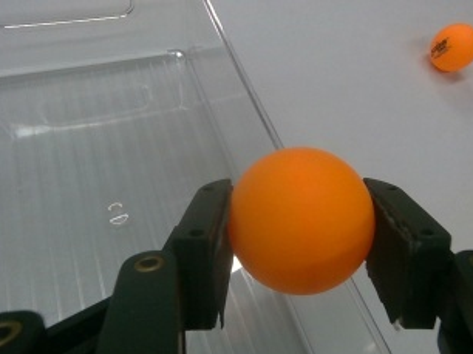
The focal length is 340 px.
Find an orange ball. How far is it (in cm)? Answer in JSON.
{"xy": [456, 42], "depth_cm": 28.5}
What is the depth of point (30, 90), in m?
0.224
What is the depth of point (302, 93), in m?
0.269
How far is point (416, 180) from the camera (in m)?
0.249
